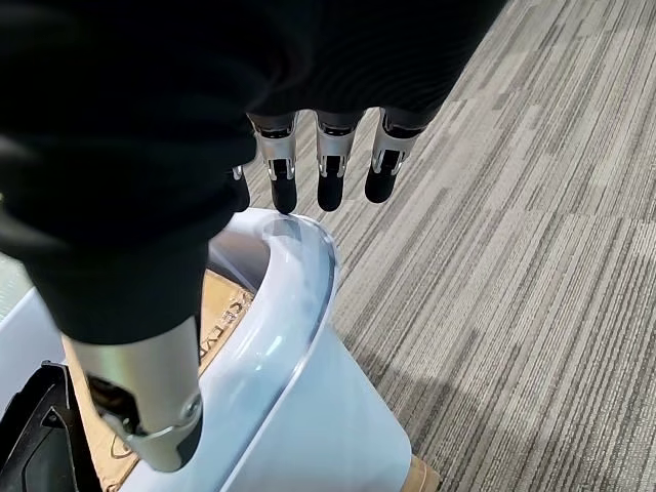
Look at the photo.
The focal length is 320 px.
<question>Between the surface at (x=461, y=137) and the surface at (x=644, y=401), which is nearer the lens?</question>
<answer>surface at (x=644, y=401)</answer>
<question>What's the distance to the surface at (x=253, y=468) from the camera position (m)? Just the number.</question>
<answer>0.157</answer>
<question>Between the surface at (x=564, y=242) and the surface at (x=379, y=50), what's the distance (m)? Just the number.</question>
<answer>0.630</answer>
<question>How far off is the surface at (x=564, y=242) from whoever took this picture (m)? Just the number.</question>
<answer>0.547</answer>
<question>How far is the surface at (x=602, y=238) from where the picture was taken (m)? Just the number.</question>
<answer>0.521</answer>
